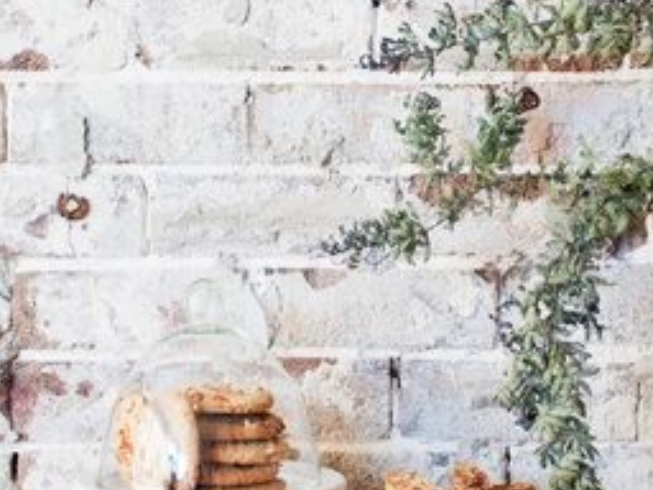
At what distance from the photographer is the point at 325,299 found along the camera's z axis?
179 cm

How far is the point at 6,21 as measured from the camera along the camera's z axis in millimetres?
1828

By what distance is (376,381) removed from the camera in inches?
70.2

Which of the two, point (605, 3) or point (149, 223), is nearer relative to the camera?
point (605, 3)

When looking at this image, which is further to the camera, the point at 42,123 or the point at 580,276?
the point at 42,123

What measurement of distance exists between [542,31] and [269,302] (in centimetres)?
47

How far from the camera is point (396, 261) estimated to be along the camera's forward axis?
5.81ft

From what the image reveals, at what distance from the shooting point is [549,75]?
176 cm

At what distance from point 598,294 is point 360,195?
279mm

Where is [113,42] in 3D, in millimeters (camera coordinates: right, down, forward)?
(-228, -219, 1812)

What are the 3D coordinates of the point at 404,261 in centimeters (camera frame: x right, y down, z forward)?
(8, 2, 177)

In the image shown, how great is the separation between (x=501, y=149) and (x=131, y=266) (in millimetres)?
476

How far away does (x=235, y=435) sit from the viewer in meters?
1.59

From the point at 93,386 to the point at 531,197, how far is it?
1.69 feet

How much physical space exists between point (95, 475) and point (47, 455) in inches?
6.7

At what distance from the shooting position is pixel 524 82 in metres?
1.76

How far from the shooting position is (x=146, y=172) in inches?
71.1

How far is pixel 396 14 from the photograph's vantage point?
1776 millimetres

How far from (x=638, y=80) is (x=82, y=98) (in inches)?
23.6

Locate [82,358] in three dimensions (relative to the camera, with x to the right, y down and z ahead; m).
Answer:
(-0.26, 0.12, 1.82)

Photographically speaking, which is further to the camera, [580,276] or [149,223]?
[149,223]
